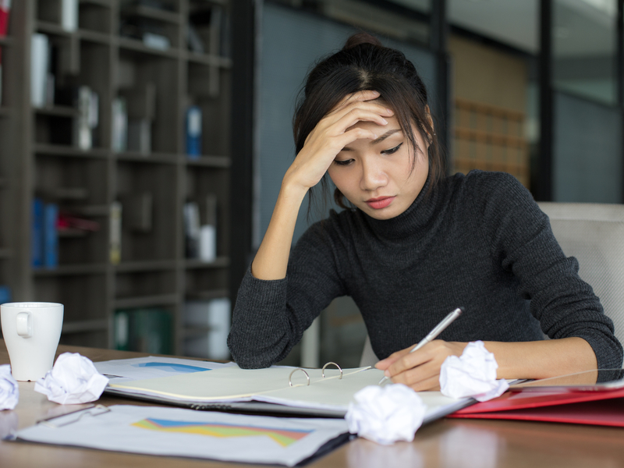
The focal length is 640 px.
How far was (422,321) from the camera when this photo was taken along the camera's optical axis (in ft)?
3.93

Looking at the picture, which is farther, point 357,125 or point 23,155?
point 23,155

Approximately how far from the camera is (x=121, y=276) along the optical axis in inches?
146

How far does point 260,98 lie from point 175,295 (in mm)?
2078

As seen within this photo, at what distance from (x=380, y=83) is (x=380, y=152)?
0.42ft

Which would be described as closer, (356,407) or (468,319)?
(356,407)

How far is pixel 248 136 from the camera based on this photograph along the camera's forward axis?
70.4 inches

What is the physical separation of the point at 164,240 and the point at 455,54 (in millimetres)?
4795

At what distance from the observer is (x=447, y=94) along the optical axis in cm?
248

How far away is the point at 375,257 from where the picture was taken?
124 centimetres

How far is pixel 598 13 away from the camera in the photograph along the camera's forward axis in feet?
13.8

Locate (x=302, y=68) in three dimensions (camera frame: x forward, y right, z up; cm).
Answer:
(194, -3, 50)

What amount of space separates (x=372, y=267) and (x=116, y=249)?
99.4 inches

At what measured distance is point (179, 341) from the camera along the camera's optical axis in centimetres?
367

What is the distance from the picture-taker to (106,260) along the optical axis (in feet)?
10.8

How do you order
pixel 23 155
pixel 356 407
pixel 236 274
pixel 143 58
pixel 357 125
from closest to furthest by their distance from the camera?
pixel 356 407, pixel 357 125, pixel 236 274, pixel 23 155, pixel 143 58

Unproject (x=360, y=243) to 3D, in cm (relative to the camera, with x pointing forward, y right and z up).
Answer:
(127, 10, -2)

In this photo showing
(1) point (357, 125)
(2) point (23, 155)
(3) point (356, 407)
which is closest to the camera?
(3) point (356, 407)

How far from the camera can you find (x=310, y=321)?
1.18 meters

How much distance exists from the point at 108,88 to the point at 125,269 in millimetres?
938

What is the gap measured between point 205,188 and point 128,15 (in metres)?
1.06

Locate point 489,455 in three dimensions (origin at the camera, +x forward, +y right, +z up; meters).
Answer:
(0.53, 0.15, -0.18)

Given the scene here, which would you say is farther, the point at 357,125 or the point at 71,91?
the point at 71,91
